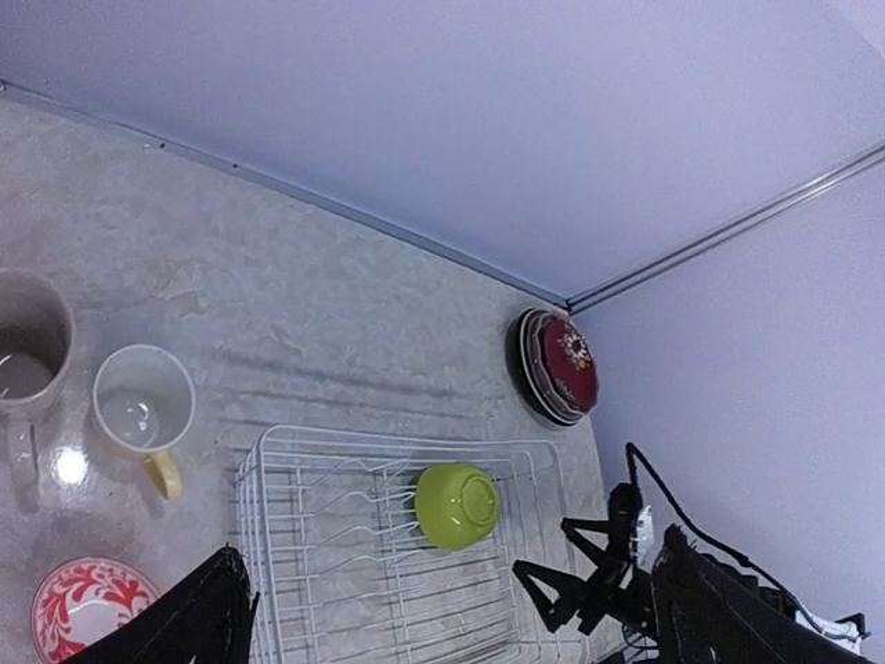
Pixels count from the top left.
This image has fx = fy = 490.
what side of the tall cream printed ceramic mug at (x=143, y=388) is the gripper on, horizontally speaking, in this image?
(1) left (2) right
(2) right
Which side of the image would the lime-green bowl at (x=457, y=494) move toward on its way to the tall cream printed ceramic mug, the left or the right?
(1) right (2) left
(2) left
Relative to where the lime-green bowl at (x=457, y=494) is in the frame, is the tall cream printed ceramic mug up or down?
(1) up (2) down
(1) up
